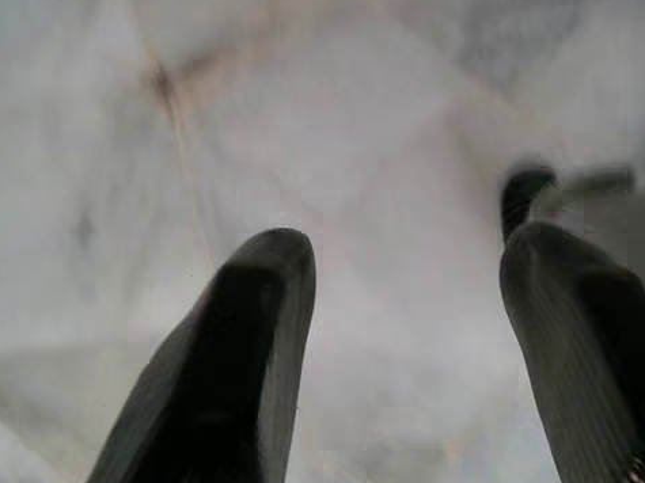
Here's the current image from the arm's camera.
Kindly provide the distance between point <482, 403> and point <405, 163>.
A. 61.2 centimetres
B. 269.0 centimetres
C. 128.3 centimetres
D. 29.2 centimetres
Answer: D
Determine the additional camera distance of point <102, 232> over point <405, 163>.
A. 19.2 centimetres
B. 30.7 centimetres
C. 12.0 centimetres
Answer: C
Find the distance between point <228, 208> and the camera.
A. 203.5 centimetres
B. 116.5 centimetres
C. 38.2 centimetres
D. 66.7 centimetres
Answer: D
